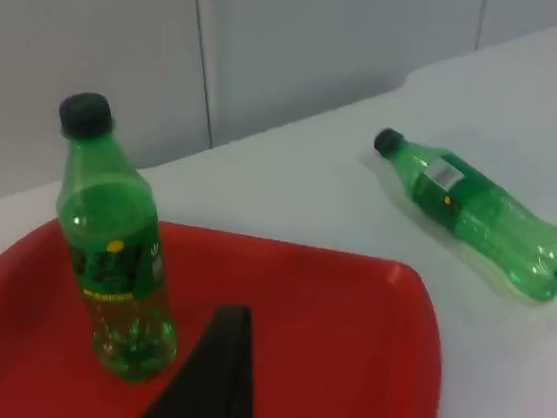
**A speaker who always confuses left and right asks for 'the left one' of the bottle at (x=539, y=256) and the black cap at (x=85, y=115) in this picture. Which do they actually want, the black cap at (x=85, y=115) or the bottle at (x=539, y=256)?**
the bottle

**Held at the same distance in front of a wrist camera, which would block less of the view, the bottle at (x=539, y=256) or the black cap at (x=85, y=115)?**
the black cap

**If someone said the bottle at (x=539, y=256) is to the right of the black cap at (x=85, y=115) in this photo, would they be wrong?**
no

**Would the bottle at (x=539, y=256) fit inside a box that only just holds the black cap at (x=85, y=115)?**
no

